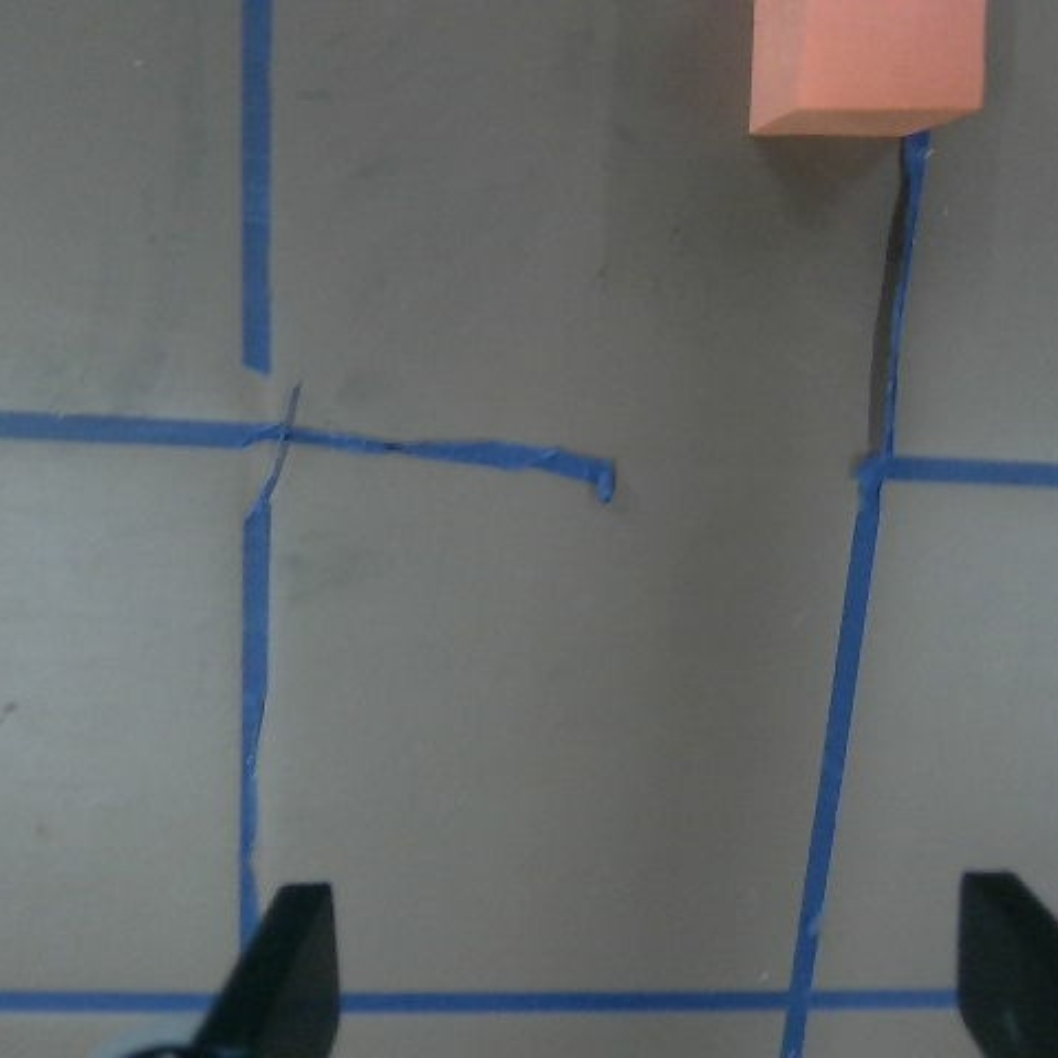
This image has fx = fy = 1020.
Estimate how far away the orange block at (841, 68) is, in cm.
33.3
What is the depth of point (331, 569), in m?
0.393
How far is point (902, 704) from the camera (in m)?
0.428
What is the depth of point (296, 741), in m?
0.408
